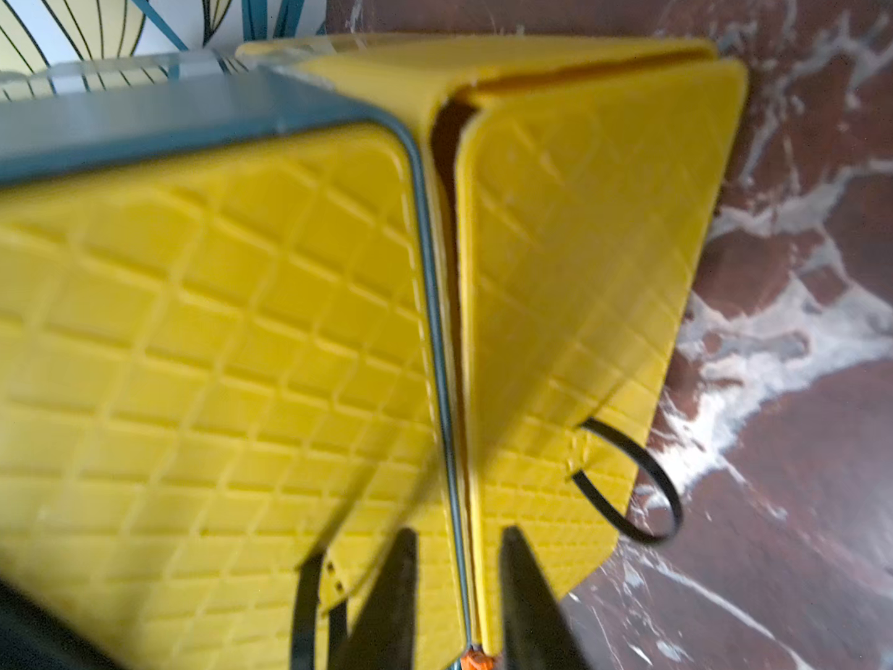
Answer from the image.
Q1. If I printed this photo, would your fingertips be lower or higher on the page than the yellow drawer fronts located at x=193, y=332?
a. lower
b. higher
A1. a.

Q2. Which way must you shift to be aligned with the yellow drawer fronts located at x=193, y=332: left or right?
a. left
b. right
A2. a.

